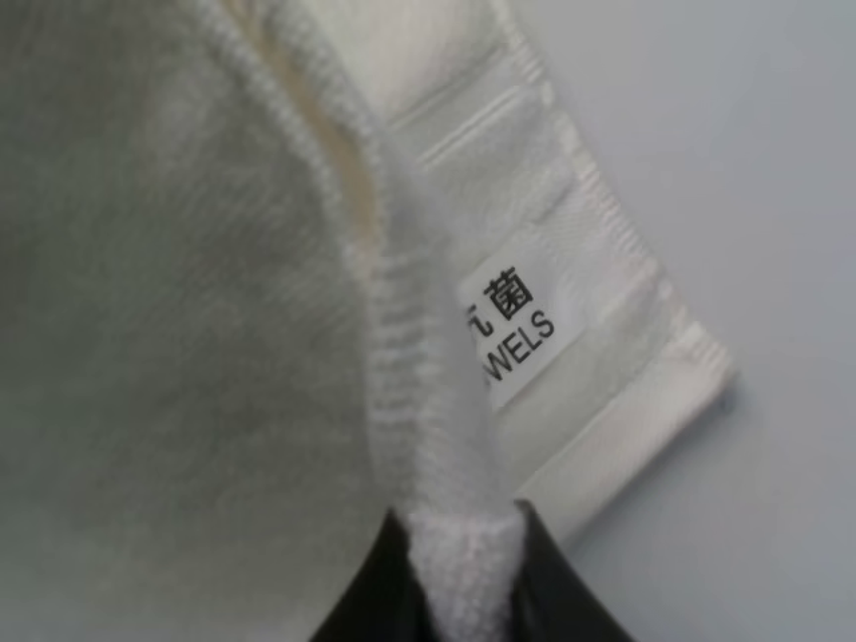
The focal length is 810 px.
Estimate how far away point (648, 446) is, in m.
0.21
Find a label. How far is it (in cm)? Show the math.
Position in the image: (518, 300)
Endpoints: (473, 273), (552, 360)
Size in the image = √((552 − 473)² + (360 − 273)²) = 118 px
Actual size ≈ 3.0 cm
Distance = focal length × actual size ÷ size in the image = 810 × 3.0 ÷ 118 = 20.6 cm
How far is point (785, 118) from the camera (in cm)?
22.9
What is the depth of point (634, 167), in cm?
21.4
